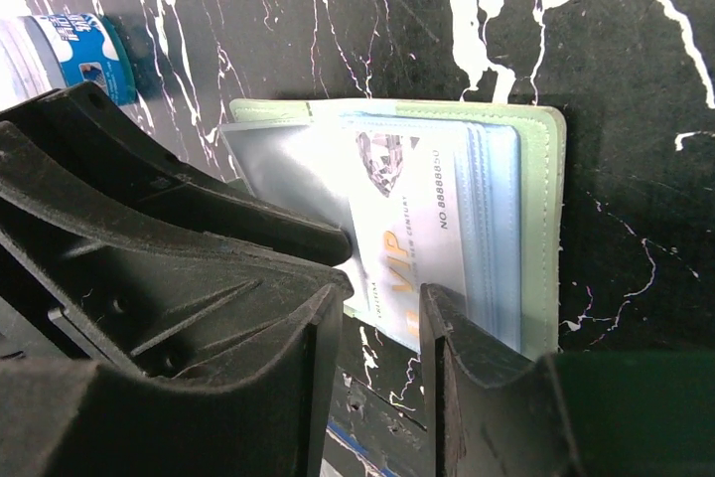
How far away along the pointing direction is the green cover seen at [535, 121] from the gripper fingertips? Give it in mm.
I'd say 10 millimeters.

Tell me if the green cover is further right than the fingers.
Yes.

